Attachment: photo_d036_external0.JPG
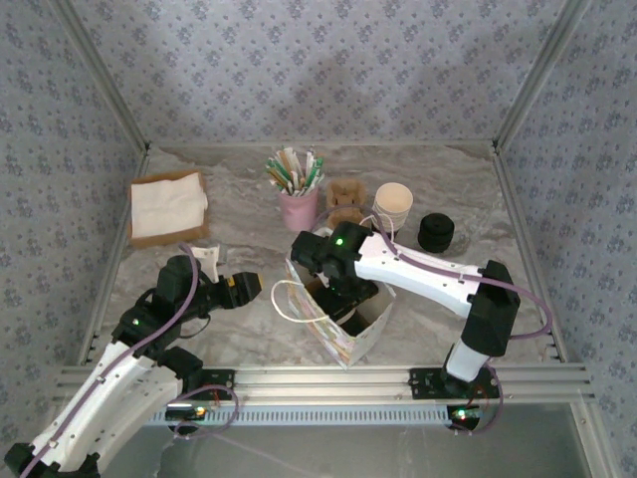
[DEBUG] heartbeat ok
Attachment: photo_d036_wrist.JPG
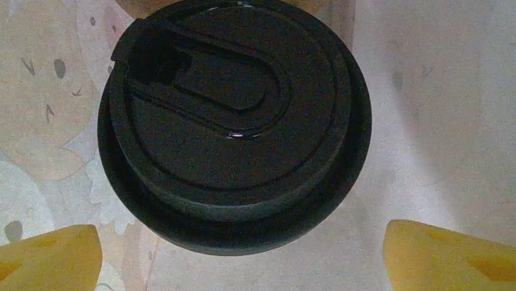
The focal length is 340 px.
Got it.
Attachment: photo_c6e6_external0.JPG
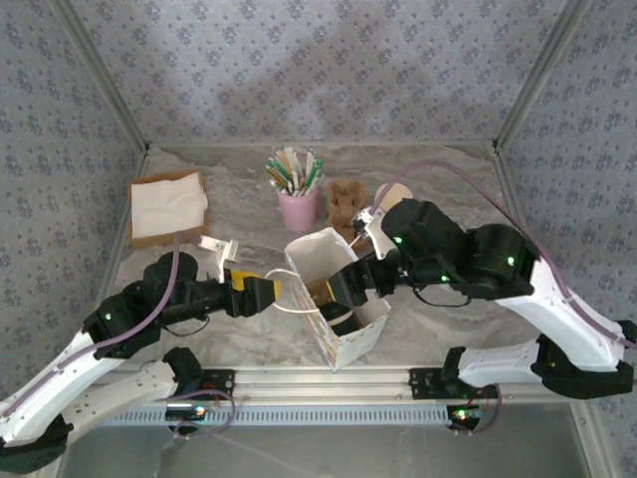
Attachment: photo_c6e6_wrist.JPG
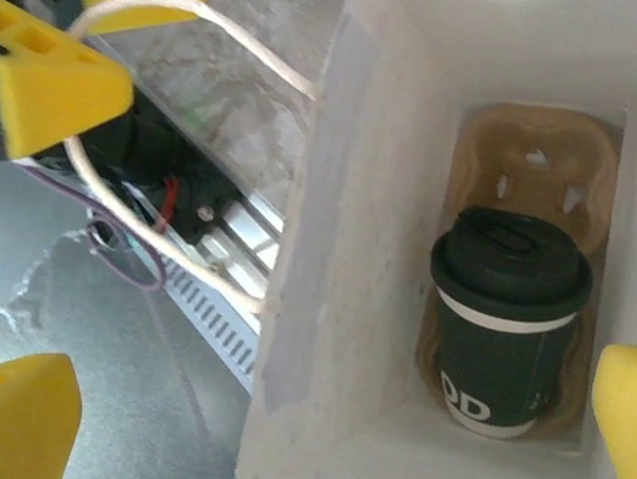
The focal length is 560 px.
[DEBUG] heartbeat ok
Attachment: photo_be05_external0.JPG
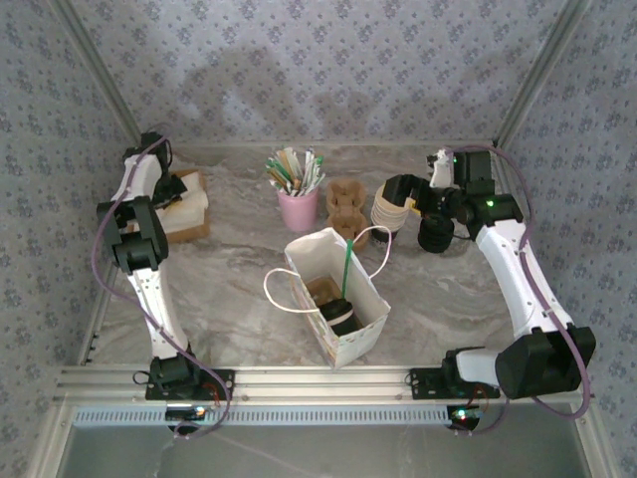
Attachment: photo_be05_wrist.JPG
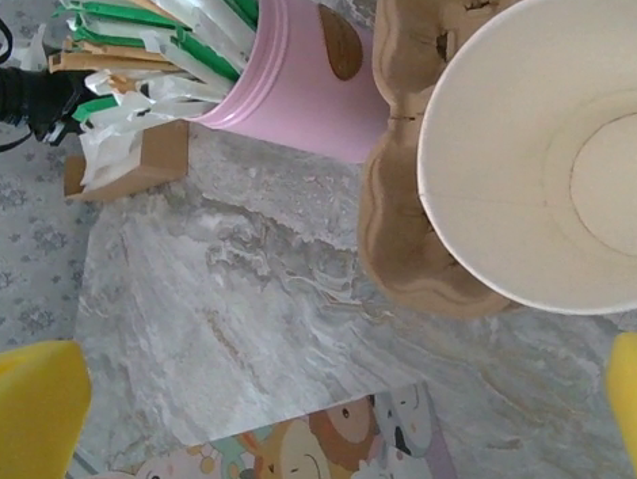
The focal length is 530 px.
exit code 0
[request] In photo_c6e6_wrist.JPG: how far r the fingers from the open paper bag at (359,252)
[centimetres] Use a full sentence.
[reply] The straight-line distance between the gripper tips and the open paper bag at (359,252) is 17.8cm.
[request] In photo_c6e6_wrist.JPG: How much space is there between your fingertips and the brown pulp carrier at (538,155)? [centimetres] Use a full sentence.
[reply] The separation between the fingertips and the brown pulp carrier at (538,155) measures 35.6cm.
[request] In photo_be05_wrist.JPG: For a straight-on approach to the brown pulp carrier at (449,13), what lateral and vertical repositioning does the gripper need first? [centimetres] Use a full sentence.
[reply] Centering the claw on the brown pulp carrier at (449,13) means moving it 7.0cm right and 1.3cm up.
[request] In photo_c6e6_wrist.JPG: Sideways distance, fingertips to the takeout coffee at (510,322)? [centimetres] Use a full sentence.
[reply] To be in line with the takeout coffee at (510,322), the fingertips should slide 9.2cm right.
